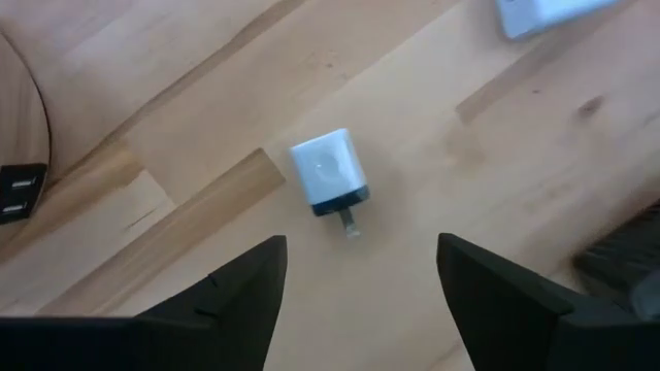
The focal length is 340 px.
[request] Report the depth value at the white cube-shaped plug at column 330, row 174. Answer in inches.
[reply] 5.7 inches.
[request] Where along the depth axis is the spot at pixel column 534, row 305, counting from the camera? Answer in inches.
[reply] 2.4 inches.
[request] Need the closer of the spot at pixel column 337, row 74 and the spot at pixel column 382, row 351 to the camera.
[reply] The spot at pixel column 337, row 74.
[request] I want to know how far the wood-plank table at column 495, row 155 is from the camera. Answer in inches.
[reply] 7.2 inches.
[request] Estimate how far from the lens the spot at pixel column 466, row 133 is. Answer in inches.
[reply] 7.1 inches.
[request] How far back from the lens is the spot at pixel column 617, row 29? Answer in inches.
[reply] 7.1 inches.
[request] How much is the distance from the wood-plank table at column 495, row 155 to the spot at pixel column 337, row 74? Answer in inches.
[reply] 3.8 inches.
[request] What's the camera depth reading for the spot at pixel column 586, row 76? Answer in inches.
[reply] 7.2 inches.
